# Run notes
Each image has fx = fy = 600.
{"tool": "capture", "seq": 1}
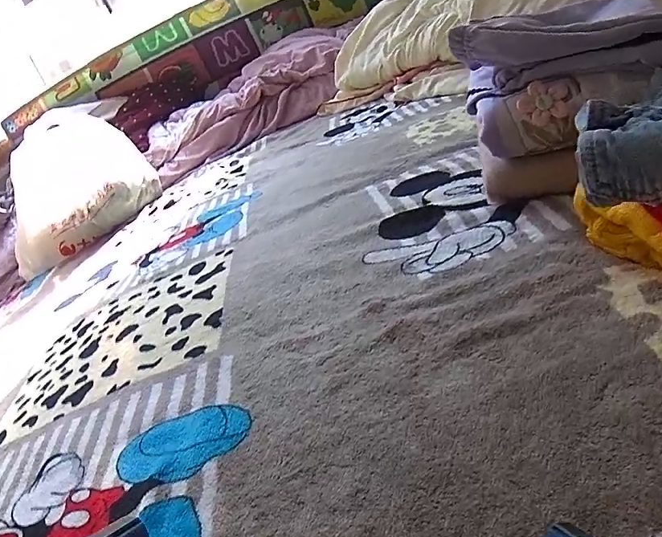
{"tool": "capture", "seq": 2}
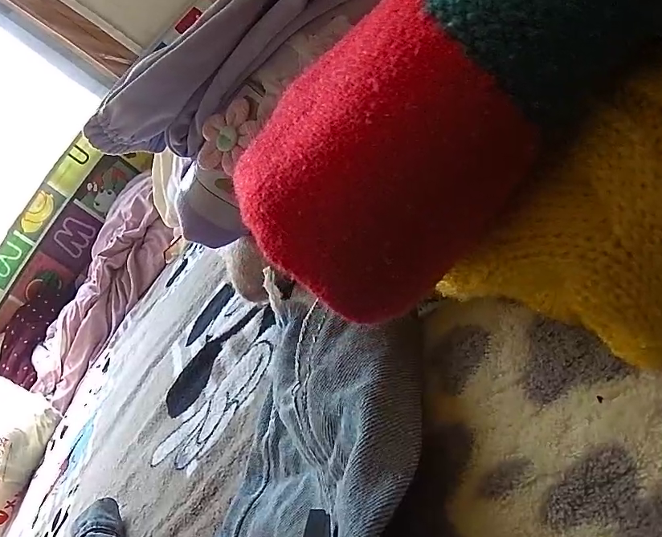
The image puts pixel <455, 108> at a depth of 0.10 m.
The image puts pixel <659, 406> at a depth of 0.11 m.
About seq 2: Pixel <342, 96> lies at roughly 0.11 m from the camera.
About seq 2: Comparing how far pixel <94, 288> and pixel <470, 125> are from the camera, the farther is pixel <94, 288>.
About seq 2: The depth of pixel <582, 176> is 0.11 m.
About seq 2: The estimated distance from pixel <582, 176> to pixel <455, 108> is 0.03 m.
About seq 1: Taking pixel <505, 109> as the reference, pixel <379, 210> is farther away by 0.15 m.
